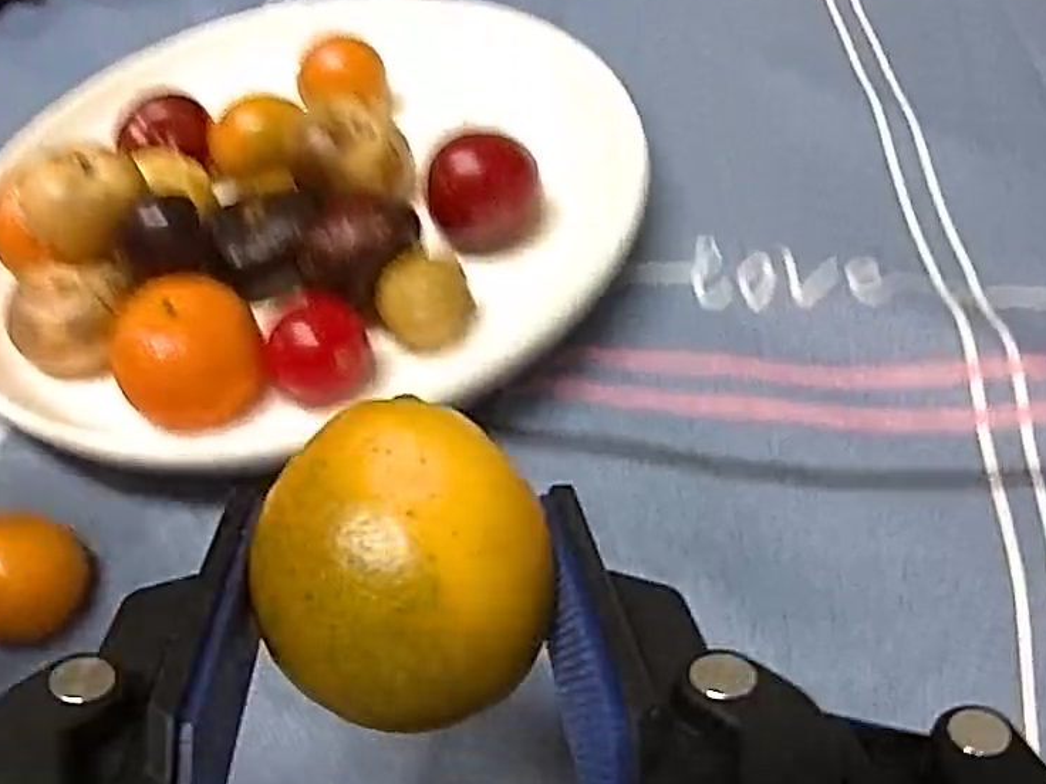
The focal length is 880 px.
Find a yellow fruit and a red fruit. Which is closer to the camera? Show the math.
Yellow fruit: at (398, 541), depth ~ 9.3 cm
Red fruit: at (485, 195), depth ~ 26.8 cm
Compare the depths: 9.3 < 26.8
Answer: yellow fruit
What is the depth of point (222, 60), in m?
0.385
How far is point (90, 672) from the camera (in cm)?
7.5
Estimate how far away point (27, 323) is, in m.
0.258
